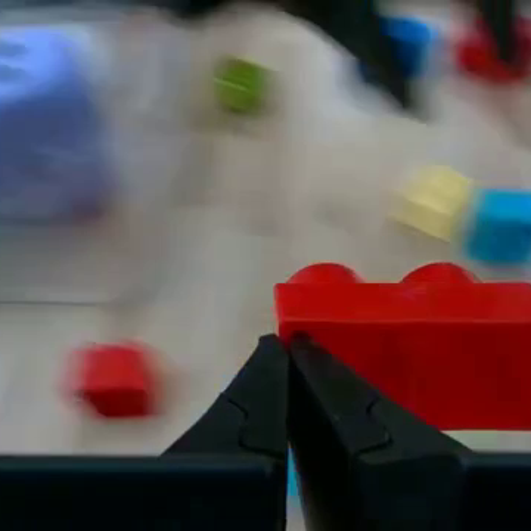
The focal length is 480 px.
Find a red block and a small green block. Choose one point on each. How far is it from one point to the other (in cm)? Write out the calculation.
Red block: at (452, 339), depth: about 10.5 cm
Small green block: at (242, 75), depth: about 33.5 cm
Difference in the image plane: about 15.9 cm
Depth difference = 33.5 - 10.5 = 23.0 cm
Distance = sqrt(difference in the image plane^2 + depth difference^2) = sqrt(15.9^2 + 23.0^2) = 28.0 cm
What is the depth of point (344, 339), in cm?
10.6
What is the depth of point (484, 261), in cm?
24.4
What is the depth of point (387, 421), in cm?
6.5
